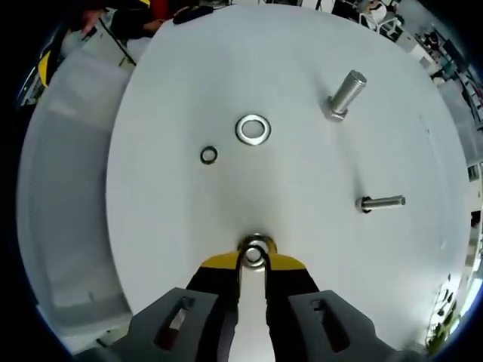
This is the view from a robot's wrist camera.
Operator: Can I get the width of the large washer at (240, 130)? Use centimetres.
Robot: about 3.6 cm
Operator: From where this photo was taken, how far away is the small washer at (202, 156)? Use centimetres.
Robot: about 15.5 cm
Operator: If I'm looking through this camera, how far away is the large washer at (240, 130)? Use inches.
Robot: about 6.2 in
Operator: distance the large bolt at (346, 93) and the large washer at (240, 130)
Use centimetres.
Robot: about 11.9 cm
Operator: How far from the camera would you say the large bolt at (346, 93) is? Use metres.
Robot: about 0.118 m
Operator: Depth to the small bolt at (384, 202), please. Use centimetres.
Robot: about 10.1 cm
